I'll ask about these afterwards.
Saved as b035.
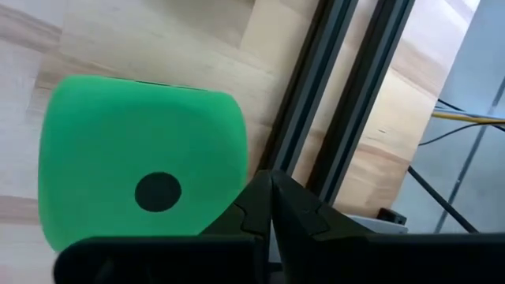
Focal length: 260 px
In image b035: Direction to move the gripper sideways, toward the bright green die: left.
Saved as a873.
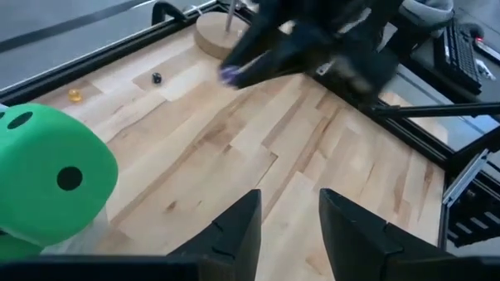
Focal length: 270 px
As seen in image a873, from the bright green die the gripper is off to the right.
